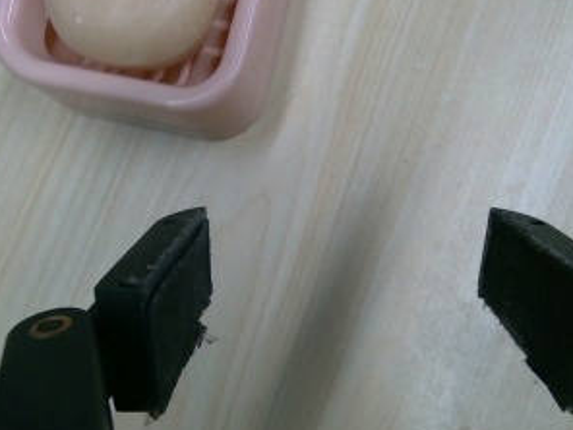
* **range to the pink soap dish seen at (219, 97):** 12.8 cm
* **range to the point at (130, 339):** 6.9 cm
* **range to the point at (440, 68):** 15.3 cm
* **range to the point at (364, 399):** 15.0 cm
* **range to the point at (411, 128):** 15.3 cm
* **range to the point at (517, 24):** 15.1 cm
